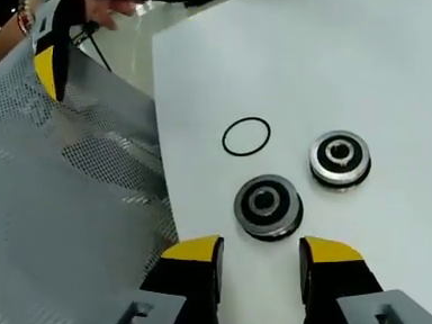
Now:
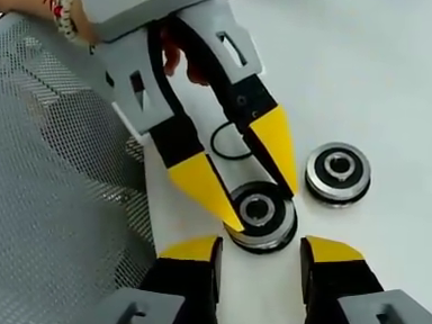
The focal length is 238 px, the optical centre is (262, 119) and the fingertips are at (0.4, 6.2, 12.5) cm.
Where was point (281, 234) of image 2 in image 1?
[288, 222]
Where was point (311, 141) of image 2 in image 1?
[312, 131]
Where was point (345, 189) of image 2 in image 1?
[347, 173]
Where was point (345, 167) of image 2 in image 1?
[345, 153]
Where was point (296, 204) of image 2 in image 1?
[301, 192]
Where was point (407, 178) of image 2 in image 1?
[407, 158]
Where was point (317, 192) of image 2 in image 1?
[321, 178]
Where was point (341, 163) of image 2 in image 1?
[341, 150]
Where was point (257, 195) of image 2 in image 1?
[264, 187]
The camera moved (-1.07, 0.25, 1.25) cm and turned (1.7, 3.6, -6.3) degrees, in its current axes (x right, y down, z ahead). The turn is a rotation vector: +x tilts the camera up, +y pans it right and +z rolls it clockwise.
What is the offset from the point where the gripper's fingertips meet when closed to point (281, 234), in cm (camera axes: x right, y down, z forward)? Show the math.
Match in image 1: (288, 222)
Lens distortion: large, but it has little effect on this depth
Corrected for the turn = (288, 222) rotated by (-1.7, -3.6, 6.3) degrees = (261, 232)
Shift in x = 261 - 281 = -20 px
Pixels from centre = 261 - 262 = -1 px
Depth = (focal length × move right - pixels from centre × move ahead) / shift = (238 × (-1.07) - (-1) × 1.25) / (-20) = (-254.66 - (-1.25)) / (-20) = -253.41 / (-20) = 12.7 cm
Right of the camera ≈ 1.1 cm
Down from the camera ≈ 6.7 cm
From the fingertips = (right, down, depth) - fingertips = (1.1, 6.7, 12.7) - (0.4, 6.2, 12.5) = (0.7, 0.5, 0.2) cm
Between the fingers? yes
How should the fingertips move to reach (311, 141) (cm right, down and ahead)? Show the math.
Match in image 1: (312, 131)
Lens distortion: small
Corrected for the turn = (312, 131) rotated by (-1.7, -3.6, 6.3) degrees = (295, 142)
Shift in x = 295 - 311 = -16 px
Pixels from centre = 295 - 262 = 33 px
Depth = (focal length × move right - pixels from centre × move ahead) / shift = (238 × (-1.07) - 33 × 1.25) / (-16) = (-254.66 - 41.25) / (-16) = -295.91 / (-16) = 18.5 cm
Right of the camera = (x - centre x) × depth / focal length = (311 - 262) × 18.5 / 238 = 3.8 cm
Down from the camera = (y - centre y) × depth / focal length = (141 - 119) × 18.5 / 238 = 1.7 cm
From the fingertips = (right, down, depth) - fingertips = (3.8, 1.7, 18.5) - (0.4, 6.2, 12.5) = (3.4, -4.5, 6.0) cm
Between the fingers? no
